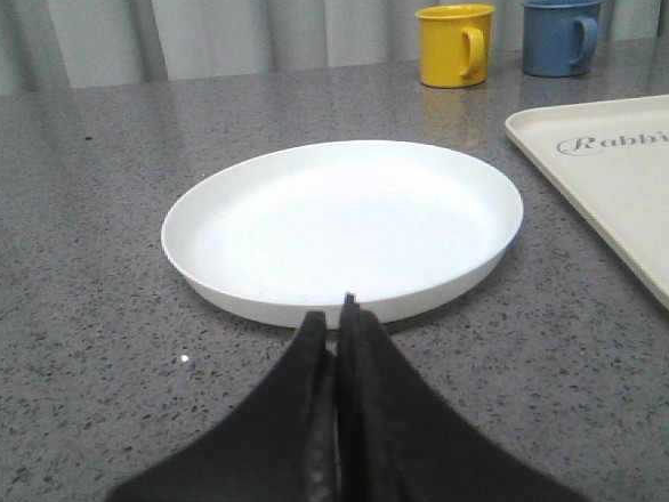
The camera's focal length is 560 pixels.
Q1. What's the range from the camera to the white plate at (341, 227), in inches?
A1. 12.3 in

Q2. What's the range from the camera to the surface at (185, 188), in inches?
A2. 15.3 in

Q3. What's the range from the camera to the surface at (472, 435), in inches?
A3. 2.9 in

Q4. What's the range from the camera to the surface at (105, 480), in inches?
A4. 7.1 in

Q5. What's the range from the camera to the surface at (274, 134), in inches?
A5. 18.9 in

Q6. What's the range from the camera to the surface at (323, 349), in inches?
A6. 4.2 in

